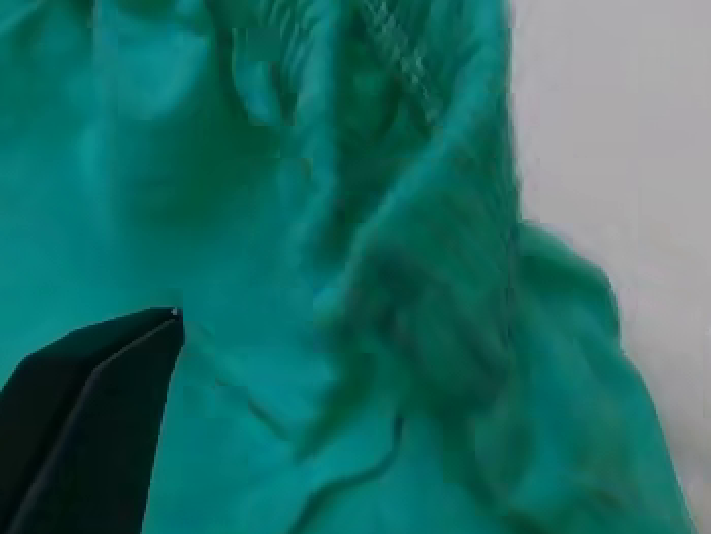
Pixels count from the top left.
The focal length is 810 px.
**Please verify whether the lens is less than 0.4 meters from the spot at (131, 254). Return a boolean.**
True

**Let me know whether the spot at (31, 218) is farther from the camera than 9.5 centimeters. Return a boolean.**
True

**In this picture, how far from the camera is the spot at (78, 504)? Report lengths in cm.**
7.1 centimeters.

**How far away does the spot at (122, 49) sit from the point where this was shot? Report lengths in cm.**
14.7 centimeters.

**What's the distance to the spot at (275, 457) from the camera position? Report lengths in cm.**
13.4 centimeters.

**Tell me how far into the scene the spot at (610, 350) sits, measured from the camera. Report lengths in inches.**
5.6 inches.

